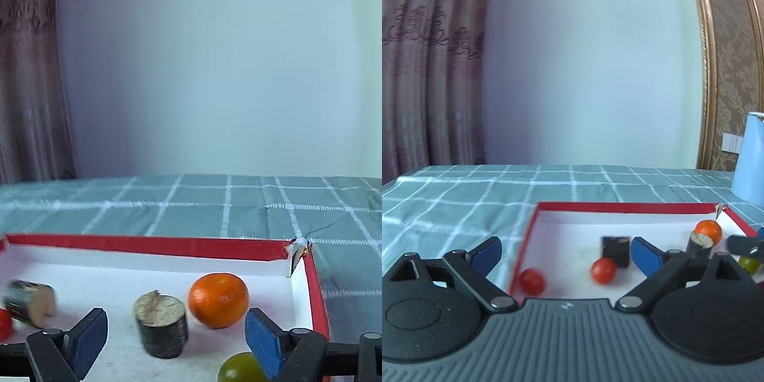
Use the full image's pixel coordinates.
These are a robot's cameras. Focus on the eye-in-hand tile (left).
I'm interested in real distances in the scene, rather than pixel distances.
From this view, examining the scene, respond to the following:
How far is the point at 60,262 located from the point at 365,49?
0.98 metres

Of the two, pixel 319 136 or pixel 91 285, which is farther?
pixel 319 136

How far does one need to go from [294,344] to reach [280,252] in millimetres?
196

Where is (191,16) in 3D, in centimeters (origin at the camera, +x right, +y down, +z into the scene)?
(0.7, -60.1, 101.9)

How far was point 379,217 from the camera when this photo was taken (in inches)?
16.04

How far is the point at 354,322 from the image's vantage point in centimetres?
21.8

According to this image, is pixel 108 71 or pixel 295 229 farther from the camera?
pixel 108 71

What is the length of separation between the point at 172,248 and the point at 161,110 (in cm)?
94.1

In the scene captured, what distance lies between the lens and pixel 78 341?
9.2 cm

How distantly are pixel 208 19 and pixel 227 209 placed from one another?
0.82 m

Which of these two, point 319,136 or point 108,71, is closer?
point 319,136

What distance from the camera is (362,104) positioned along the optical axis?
35.21 inches

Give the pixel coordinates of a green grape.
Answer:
(239, 378)

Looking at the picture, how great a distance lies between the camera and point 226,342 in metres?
0.21

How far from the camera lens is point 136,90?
118.0cm

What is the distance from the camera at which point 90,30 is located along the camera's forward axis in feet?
3.80

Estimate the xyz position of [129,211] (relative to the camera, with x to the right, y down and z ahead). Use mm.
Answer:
(-87, 29, 463)

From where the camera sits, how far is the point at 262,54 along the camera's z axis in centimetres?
97.9
